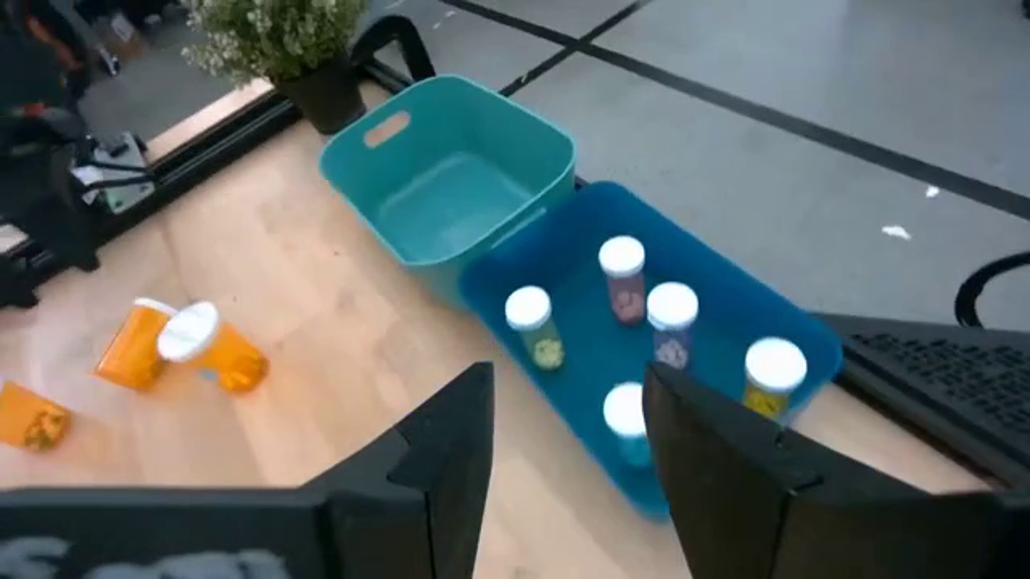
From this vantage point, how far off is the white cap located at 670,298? Close to 27.7 cm.
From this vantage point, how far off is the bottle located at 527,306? Close to 30.1 cm.
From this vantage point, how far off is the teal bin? Close to 49.7 cm.
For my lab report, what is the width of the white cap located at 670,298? It's about 2.5 cm across.
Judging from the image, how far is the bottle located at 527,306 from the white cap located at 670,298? The distance is about 8.0 cm.
